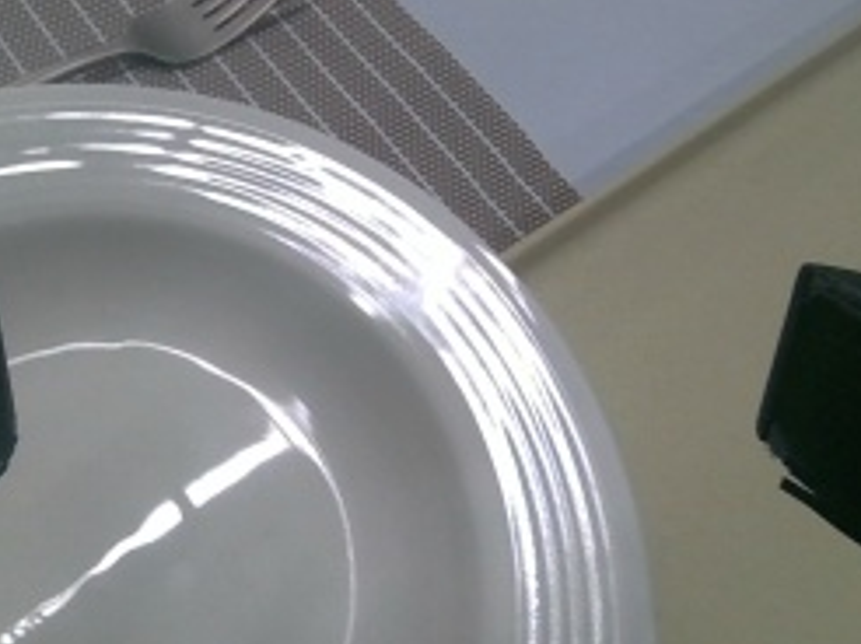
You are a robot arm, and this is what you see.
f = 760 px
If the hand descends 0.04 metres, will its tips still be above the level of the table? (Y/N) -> Y
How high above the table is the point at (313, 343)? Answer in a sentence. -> The point at (313, 343) is 0.019 metres above the table.
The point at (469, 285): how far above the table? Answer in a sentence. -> The point at (469, 285) is 0.033 metres above the table.
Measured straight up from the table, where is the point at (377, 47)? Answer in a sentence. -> The point at (377, 47) is 0.000 metres above the table.
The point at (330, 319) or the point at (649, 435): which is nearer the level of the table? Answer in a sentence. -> Of the point at (330, 319) and the point at (649, 435), the point at (649, 435) is lower.
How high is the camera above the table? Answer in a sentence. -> The camera is 0.178 metres above the table.
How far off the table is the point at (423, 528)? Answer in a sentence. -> Measured up from the table, the point at (423, 528) is at 0.018 metres.
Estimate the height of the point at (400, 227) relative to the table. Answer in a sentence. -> Measured up from the table, the point at (400, 227) is at 0.033 metres.
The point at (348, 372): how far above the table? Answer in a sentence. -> The point at (348, 372) is 0.020 metres above the table.
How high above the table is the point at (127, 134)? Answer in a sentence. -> The point at (127, 134) is 0.035 metres above the table.
